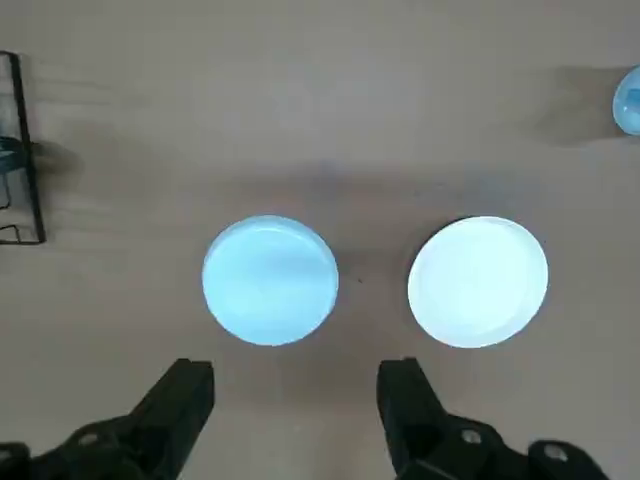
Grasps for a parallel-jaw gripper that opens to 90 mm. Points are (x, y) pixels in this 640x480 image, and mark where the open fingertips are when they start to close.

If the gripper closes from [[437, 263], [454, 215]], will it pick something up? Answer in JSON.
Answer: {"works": false, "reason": "slips"}

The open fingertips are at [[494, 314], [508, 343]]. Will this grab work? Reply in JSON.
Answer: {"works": true}

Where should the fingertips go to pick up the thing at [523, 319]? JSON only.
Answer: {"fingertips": [[431, 215], [461, 262]]}

